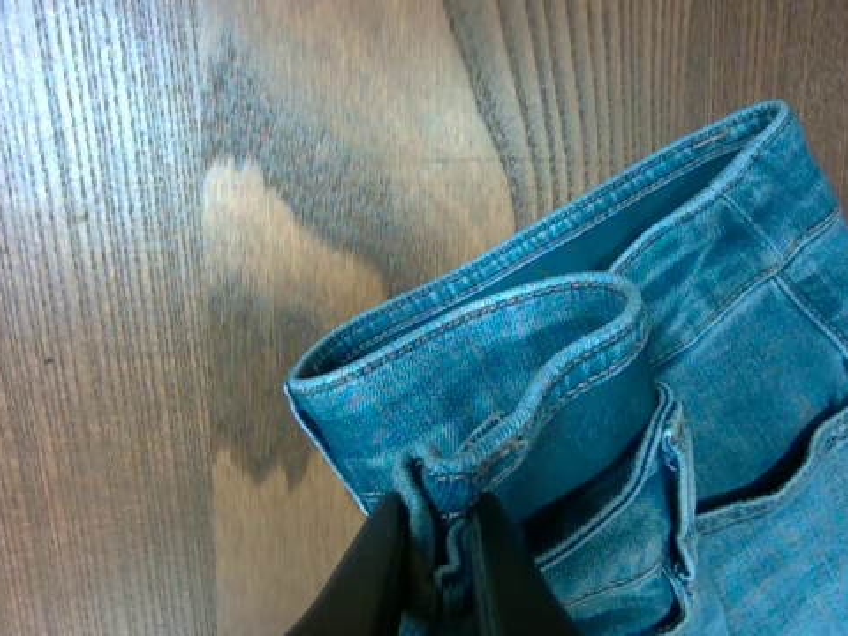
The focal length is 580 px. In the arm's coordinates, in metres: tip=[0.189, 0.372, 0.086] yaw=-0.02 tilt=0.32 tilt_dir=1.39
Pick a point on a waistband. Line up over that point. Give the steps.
Waistband: pixel (410, 334)
Spot straight below the gripper: (426, 378)
Gap right in the picture ≈ -0.004 m
Gap up in the picture ≈ 0.015 m
Picture right, in the arm's axes = (cos(yaw), sin(yaw)) = (cos(-0.02), sin(-0.02)) = (1.000, -0.020)
Picture up, in the arm's axes = (-sin(yaw), cos(yaw)) = (0.020, 1.000)
Move = gap right × picture right + gap up × picture up = -0.004 × (1.000, -0.020) + 0.015 × (0.020, 1.000) = (-0.004, 0.015) m
Target = tip + move = (0.189, 0.372) + (-0.004, 0.015) = (0.185, 0.387) m
Distance to move = √((-0.004)² + 0.015²) = 0.016 m
Lined up to begin with (within 0.02 m)? 0.016 < 0.02, so yes
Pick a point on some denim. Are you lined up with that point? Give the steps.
Denim: pixel (665, 373)
Spot straight below the gripper: (426, 378)
Gap right in the picture ≈ 0.081 m
Gap up in the picture ≈ 0.002 m
Picture right, in the arm's axes = (cos(yaw), sin(yaw)) = (cos(-0.02), sin(-0.02)) = (1.000, -0.020)
Picture up, in the arm's axes = (-sin(yaw), cos(yaw)) = (0.020, 1.000)
Move = gap right × picture right + gap up × picture up = 0.081 × (1.000, -0.020) + 0.002 × (0.020, 1.000) = (0.081, 0.000) m
Target = tip + move = (0.189, 0.372) + (0.081, 0.000) = (0.270, 0.372) m
Distance to move = √(0.081² + 0.000²) = 0.081 m
Lined up (within 0.02 m)? 0.081 ≥ 0.02, so no
